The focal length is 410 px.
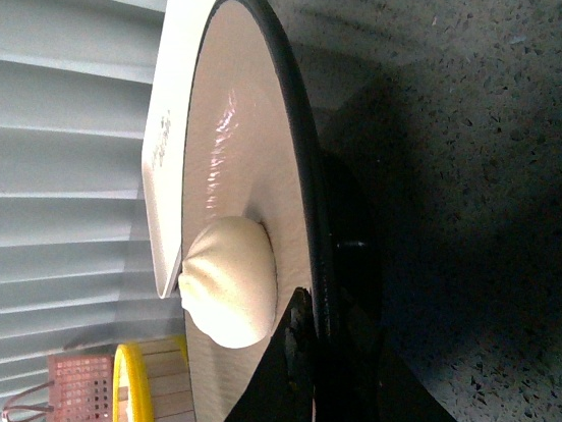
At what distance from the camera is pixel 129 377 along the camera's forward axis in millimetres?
343

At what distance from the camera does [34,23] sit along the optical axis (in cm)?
49.2

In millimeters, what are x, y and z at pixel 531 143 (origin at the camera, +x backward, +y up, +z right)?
(-107, 18, 67)

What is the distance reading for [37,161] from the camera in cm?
66.9

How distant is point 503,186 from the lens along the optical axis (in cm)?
11.4

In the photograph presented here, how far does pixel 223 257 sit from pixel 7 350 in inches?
49.33

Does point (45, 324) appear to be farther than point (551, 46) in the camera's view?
Yes

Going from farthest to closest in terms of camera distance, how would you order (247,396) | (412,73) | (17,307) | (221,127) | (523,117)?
(17,307), (221,127), (412,73), (523,117), (247,396)

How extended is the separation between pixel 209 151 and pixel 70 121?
0.47 metres

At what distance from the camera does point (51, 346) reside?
1.19 meters

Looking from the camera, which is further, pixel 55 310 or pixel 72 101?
pixel 55 310

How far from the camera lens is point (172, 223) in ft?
1.58

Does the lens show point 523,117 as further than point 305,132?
Yes

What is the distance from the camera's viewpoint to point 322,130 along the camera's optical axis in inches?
7.72

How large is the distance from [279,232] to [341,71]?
0.08 meters

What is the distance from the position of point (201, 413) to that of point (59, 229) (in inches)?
27.09

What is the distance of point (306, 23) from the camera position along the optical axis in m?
0.21

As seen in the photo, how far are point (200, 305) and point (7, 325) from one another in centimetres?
110.1

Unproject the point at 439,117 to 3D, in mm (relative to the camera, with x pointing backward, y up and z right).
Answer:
(-134, 31, 52)

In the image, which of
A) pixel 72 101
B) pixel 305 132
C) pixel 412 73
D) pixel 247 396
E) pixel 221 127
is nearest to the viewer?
pixel 247 396

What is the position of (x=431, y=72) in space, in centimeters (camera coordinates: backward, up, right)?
(-13.7, 4.7, 5.1)

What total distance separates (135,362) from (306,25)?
0.995 feet

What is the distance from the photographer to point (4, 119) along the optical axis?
567 mm
